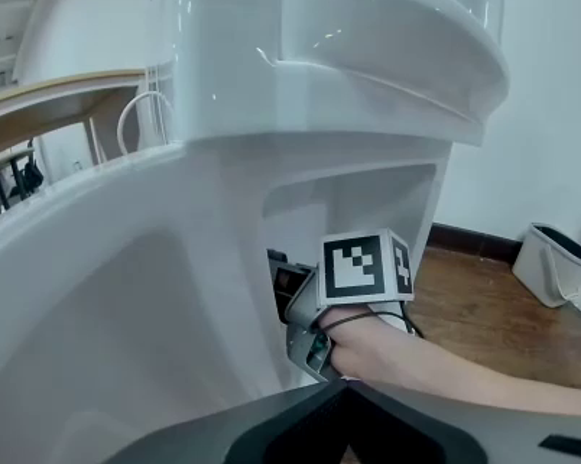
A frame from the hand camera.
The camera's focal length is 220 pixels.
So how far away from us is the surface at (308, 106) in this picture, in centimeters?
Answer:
6.7 centimeters.
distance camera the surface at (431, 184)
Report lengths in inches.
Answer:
9.5 inches.
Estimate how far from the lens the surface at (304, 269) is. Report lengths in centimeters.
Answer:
22.1 centimeters.
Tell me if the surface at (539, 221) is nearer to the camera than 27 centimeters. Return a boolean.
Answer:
False
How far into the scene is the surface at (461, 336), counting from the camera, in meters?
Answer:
0.360 meters.
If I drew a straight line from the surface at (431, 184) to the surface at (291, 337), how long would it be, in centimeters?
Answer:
25.5 centimeters.
